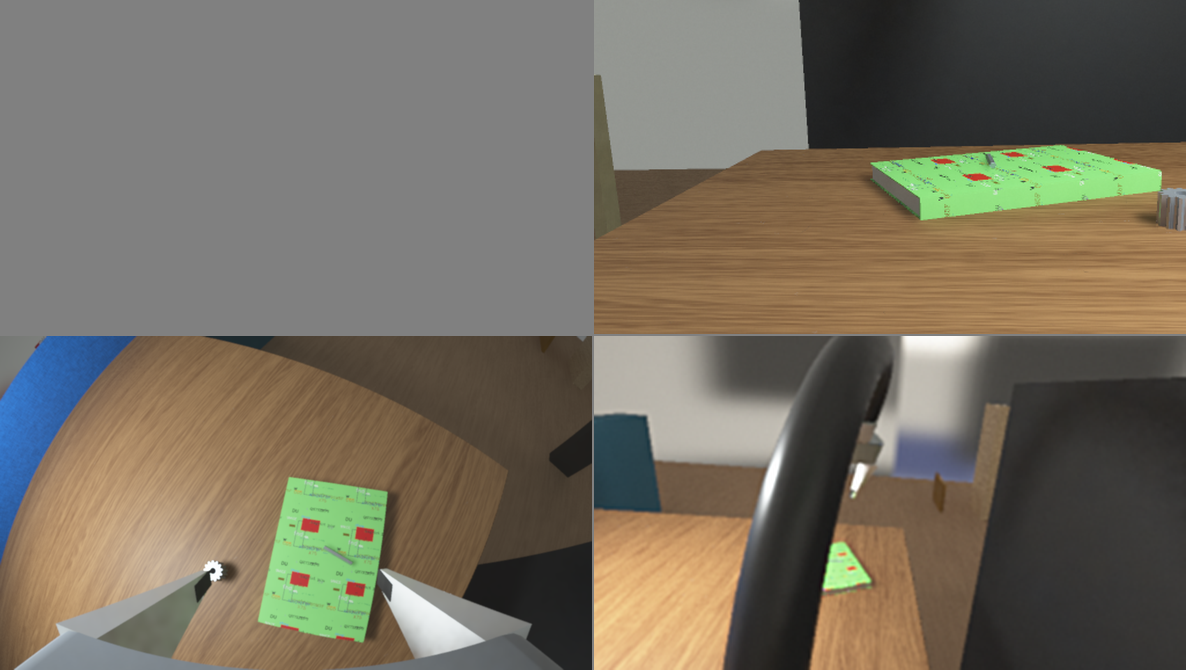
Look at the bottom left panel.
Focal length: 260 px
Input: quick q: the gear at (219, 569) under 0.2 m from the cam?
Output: No
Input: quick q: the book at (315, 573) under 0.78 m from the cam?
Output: Yes
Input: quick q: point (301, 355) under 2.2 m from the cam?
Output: Yes
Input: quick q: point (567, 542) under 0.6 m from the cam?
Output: No
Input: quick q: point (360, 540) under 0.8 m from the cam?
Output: Yes
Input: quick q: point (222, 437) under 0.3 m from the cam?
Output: No
